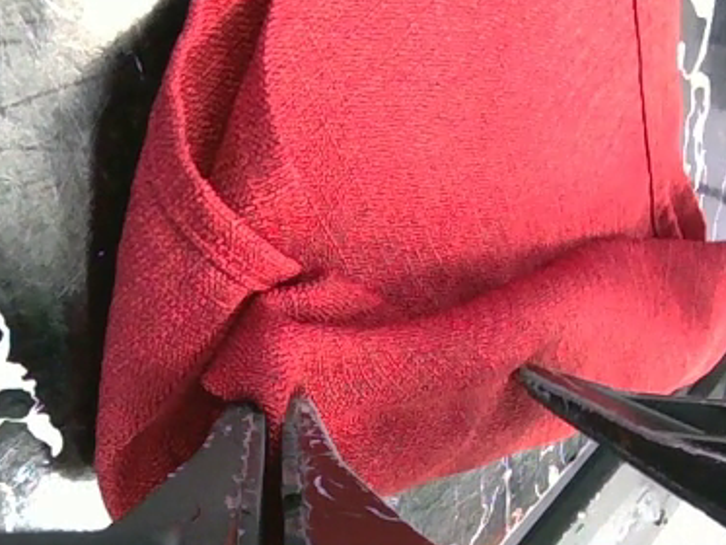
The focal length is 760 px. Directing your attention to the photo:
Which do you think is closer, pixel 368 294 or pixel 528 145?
pixel 368 294

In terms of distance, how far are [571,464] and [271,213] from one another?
0.246m

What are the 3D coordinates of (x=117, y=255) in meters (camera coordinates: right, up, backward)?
(-0.043, 0.003, -0.129)

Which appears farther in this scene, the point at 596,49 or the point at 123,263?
the point at 596,49

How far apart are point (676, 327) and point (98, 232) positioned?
0.704 feet

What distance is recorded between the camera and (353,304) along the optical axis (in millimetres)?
168

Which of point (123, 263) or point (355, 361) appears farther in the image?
point (355, 361)

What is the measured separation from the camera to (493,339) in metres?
0.194

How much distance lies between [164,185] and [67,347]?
33 millimetres

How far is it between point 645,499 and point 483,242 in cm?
27.7

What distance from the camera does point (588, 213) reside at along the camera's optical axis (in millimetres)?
256

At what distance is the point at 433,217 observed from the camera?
19.1cm

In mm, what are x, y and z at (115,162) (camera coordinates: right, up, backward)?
(-41, 18, -124)

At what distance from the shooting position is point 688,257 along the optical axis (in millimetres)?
287

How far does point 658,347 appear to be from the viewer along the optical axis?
0.868 feet

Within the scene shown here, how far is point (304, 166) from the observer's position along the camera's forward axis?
15.3 cm

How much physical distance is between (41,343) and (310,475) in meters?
0.053

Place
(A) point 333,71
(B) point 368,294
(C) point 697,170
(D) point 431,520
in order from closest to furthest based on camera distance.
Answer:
(D) point 431,520
(A) point 333,71
(B) point 368,294
(C) point 697,170

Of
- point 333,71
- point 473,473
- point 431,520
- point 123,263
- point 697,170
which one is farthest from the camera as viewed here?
point 697,170

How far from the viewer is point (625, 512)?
1.352 feet

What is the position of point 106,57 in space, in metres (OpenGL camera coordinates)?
(-0.040, 0.034, -0.117)

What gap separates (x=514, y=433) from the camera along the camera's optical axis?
0.212 metres

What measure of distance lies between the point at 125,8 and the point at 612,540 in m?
0.387
